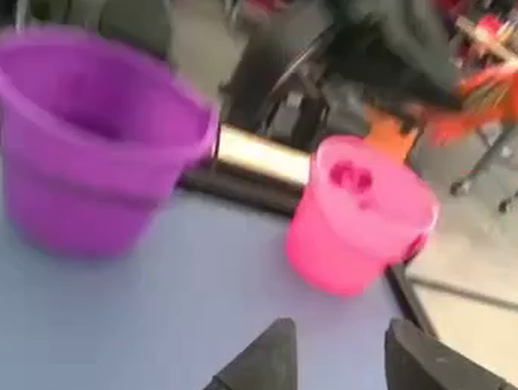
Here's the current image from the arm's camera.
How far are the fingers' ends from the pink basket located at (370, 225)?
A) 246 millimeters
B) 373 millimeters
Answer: B)
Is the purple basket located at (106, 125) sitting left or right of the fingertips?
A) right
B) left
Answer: B)
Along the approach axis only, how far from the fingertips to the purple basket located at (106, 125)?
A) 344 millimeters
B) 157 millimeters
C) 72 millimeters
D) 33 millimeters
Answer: A)
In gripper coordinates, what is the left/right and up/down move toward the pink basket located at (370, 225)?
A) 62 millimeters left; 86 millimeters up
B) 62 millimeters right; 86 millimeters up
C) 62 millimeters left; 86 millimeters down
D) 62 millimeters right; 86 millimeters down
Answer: D)
